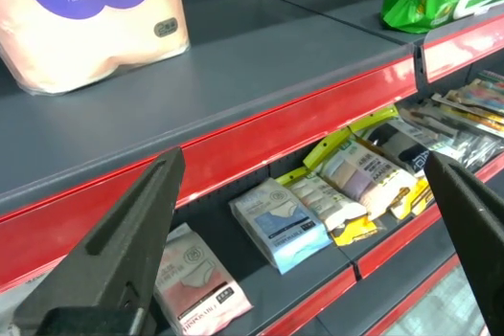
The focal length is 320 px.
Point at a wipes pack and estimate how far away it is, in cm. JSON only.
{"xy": [285, 228], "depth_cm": 62.8}
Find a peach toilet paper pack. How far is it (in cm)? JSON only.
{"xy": [65, 38], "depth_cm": 25.6}
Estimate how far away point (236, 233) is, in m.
0.669
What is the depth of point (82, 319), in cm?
6.4
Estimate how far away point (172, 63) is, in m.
0.316
